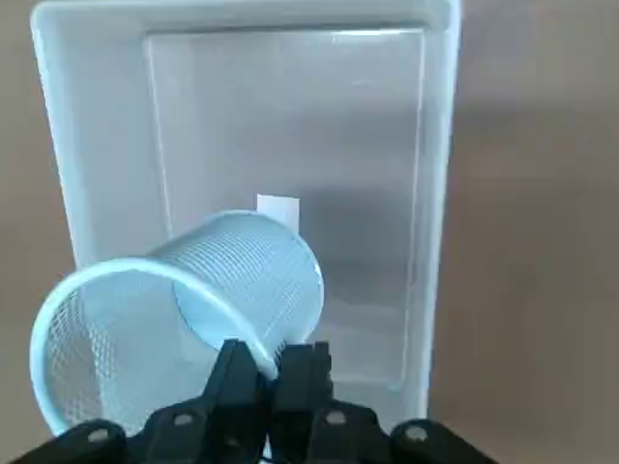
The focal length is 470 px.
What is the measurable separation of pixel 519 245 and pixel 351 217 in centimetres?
12.7

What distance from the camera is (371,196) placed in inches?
14.29

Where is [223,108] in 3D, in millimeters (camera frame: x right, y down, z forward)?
(-67, -96, 365)

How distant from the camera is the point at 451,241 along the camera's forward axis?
361 mm

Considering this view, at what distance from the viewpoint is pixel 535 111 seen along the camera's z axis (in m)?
0.32

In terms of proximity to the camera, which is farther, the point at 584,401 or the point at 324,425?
the point at 584,401

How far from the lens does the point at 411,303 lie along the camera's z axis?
0.39 meters

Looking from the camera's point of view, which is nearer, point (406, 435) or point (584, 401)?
point (406, 435)

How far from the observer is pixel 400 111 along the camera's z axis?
337 mm

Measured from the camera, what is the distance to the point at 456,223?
1.167ft

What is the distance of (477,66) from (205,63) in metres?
0.20

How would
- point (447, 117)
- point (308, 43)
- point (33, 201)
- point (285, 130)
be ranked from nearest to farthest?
point (447, 117) → point (308, 43) → point (285, 130) → point (33, 201)

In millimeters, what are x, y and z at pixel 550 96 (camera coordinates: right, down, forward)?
(161, -91, 312)

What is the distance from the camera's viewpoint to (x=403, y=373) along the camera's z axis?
1.345 ft

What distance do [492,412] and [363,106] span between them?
27.8 centimetres

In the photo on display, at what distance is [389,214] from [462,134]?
80 millimetres

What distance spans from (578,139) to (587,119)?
1.4 centimetres

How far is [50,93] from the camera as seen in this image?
0.28 metres

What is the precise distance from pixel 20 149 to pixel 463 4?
389 mm

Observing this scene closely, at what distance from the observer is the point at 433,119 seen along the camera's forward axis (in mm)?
333

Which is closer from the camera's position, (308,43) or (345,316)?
(308,43)

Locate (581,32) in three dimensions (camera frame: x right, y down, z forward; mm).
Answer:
(174, -128, 296)

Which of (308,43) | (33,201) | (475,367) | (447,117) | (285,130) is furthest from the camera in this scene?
(33,201)
